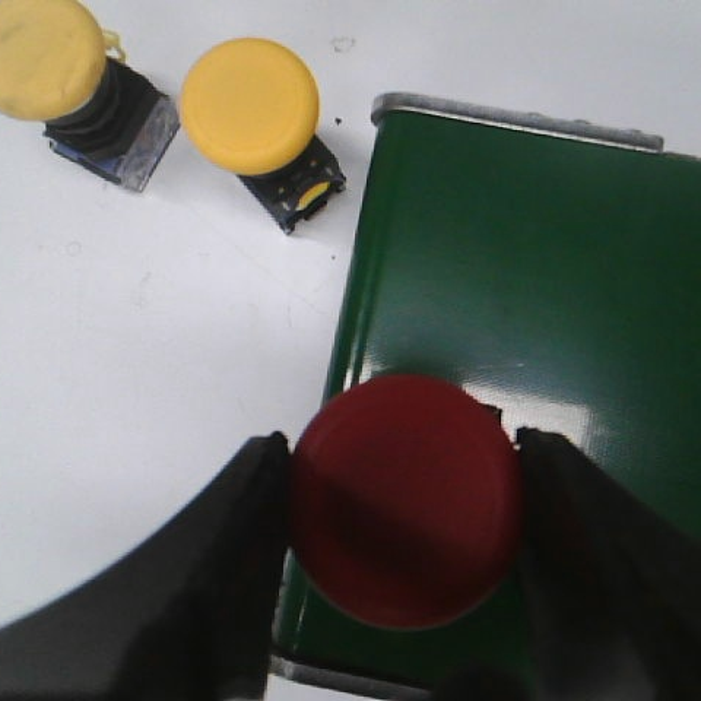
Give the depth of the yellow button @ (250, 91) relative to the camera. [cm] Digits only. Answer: 19.5
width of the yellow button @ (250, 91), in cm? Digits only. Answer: 3.7
